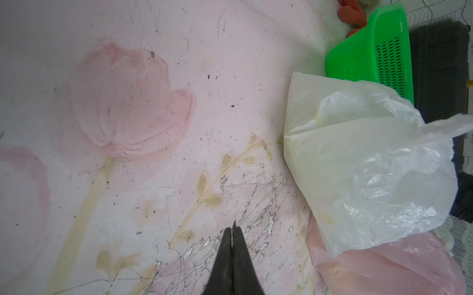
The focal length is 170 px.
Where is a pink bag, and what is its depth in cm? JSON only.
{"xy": [409, 265], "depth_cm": 23.8}
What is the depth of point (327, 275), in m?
0.343
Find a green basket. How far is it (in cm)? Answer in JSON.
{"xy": [372, 56], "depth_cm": 28.2}
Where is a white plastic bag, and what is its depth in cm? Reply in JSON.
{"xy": [395, 170], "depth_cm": 20.0}
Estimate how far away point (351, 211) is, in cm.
22.1
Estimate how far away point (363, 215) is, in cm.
21.8
